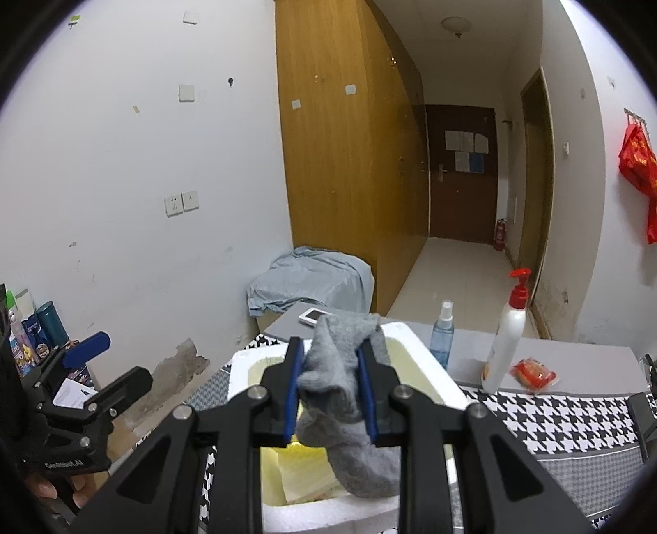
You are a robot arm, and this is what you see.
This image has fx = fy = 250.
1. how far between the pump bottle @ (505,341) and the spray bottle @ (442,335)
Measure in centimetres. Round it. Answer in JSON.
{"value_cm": 10}
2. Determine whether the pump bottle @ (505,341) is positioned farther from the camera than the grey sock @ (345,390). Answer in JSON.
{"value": true}
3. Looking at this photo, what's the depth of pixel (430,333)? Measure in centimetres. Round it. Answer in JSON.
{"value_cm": 48}
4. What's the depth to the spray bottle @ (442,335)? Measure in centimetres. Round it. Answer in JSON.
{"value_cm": 36}
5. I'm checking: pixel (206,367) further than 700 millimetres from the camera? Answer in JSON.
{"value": true}
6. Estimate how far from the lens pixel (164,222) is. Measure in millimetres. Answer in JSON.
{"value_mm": 867}
